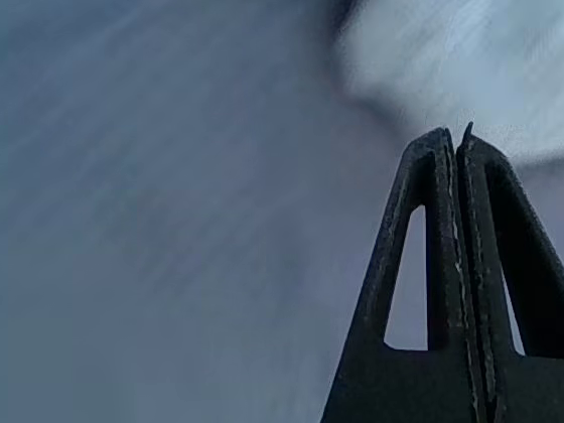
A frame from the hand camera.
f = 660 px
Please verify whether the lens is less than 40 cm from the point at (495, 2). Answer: yep
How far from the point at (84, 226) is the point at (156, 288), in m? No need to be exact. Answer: 0.03 m
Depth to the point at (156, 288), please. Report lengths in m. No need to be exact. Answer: 0.21 m
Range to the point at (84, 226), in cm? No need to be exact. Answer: 19 cm
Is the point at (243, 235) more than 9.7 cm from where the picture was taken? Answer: yep
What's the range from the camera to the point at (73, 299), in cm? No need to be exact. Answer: 20 cm
